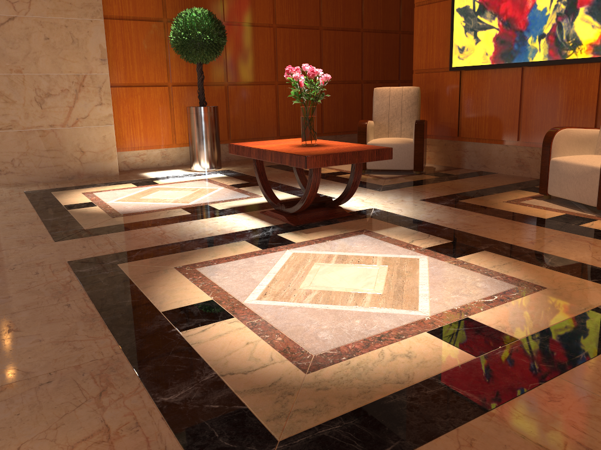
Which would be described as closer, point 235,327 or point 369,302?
point 235,327

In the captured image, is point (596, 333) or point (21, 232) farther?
point (21, 232)

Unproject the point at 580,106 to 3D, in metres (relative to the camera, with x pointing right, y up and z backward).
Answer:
(2.61, 0.91, -4.84)

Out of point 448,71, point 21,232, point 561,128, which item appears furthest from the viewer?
point 448,71

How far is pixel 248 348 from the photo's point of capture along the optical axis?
1.93 meters

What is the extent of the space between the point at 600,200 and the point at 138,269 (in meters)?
3.20

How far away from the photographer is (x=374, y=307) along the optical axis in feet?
7.44

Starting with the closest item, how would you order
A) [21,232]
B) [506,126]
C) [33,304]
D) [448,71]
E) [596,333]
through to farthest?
[596,333] < [33,304] < [21,232] < [506,126] < [448,71]

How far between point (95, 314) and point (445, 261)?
179 centimetres

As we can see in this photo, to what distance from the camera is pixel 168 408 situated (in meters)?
1.57

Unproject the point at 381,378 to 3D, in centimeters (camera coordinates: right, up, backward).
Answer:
(27, -57, -170)

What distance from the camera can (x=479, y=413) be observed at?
1511mm

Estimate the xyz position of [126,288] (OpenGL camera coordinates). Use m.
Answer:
(-0.86, -0.42, -2.56)

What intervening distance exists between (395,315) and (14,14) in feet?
17.5

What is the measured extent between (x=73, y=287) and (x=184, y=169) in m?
4.19

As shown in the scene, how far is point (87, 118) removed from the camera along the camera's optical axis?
19.8 feet

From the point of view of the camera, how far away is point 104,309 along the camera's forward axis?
2.32m

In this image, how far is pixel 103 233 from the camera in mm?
3613

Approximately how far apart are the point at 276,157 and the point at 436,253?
1.27 meters

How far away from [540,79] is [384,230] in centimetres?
282

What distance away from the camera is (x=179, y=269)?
2.83 metres

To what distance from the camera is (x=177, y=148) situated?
7.02 meters
